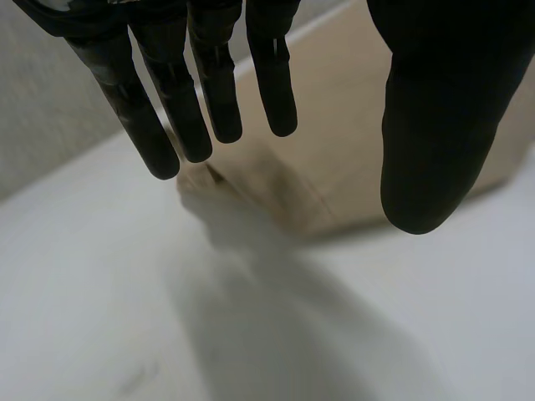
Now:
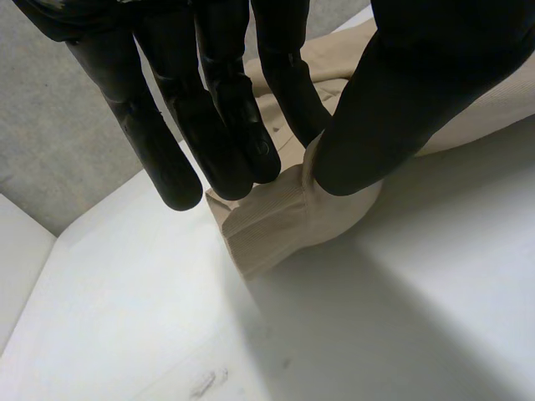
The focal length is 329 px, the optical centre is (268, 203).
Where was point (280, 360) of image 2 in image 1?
[209, 352]
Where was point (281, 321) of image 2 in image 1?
[211, 316]
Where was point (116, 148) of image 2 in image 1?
[35, 139]
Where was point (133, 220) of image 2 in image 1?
[54, 219]
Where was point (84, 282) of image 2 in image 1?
out of view
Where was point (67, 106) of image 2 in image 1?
out of view
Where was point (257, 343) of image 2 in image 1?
[188, 338]
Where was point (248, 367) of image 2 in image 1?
[179, 360]
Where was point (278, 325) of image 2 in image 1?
[208, 320]
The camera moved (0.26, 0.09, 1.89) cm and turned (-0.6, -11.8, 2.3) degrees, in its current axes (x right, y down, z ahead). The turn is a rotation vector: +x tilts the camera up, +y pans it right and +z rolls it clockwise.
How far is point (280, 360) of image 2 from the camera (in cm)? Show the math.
In image 1: (209, 352)
Lens distortion: small
Corrected for the turn = (209, 352) rotated by (0.6, 11.8, -2.3) degrees = (283, 347)
Shift in y = 347 - 360 = -13 px
Pixels from centre = 347 - 203 = 144 px
Depth = (focal length * move down - pixels from centre * move ahead) / shift = (329 * 0.09 - 144 * 1.89) / (-13) = (29.61 - 272.16) / (-13) = -242.55 / (-13) = 18.7 cm
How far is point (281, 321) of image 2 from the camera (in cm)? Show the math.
In image 1: (211, 316)
Lens distortion: small
Corrected for the turn = (211, 316) rotated by (0.6, 11.8, -2.3) degrees = (284, 312)
Shift in y = 312 - 321 = -9 px, too small to triangulate
Depth ≈ 19.7 cm
